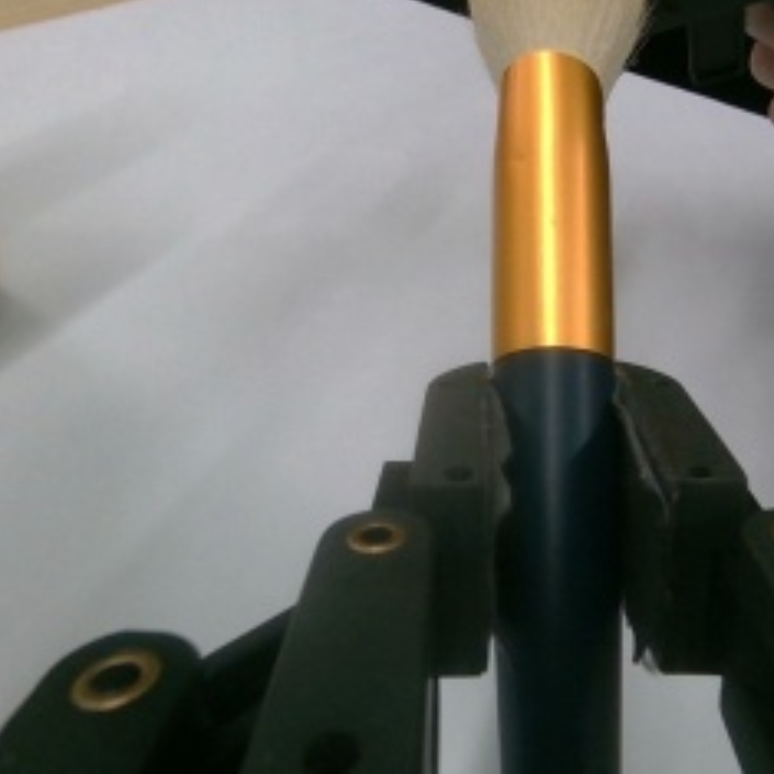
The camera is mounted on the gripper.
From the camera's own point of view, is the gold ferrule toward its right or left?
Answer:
right
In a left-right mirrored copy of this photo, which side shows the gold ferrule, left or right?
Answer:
left
